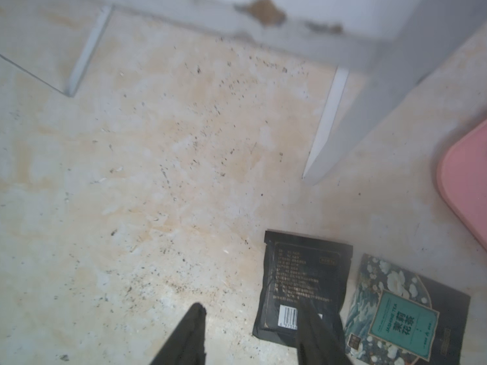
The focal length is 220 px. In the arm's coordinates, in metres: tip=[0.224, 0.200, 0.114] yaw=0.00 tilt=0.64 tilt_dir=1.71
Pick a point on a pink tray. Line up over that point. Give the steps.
Pink tray: pixel (485, 210)
Spot straight below the gripper: (265, 264)
Gap right in the picture: about 0.184 m
Gap up in the picture: about 0.045 m
Picture right, in the arm's axes = (cos(yaw), sin(yaw)) = (cos(0.00), sin(0.00)) = (1.000, 0.000)
Picture up, in the arm's axes = (-sin(yaw), cos(yaw)) = (0.000, 1.000)
Move = gap right * picture right + gap up * picture up = 0.184 * (1.000, 0.000) + 0.045 * (0.000, 1.000) = (0.184, 0.045) m
New position = tip + move = (0.224, 0.200) + (0.184, 0.045) = (0.408, 0.245) m
Length of the move = sqrt(0.184^2 + 0.045^2) = 0.189 m
Lined up to begin with (within 0.02 m)? 0.189 >= 0.02, so no
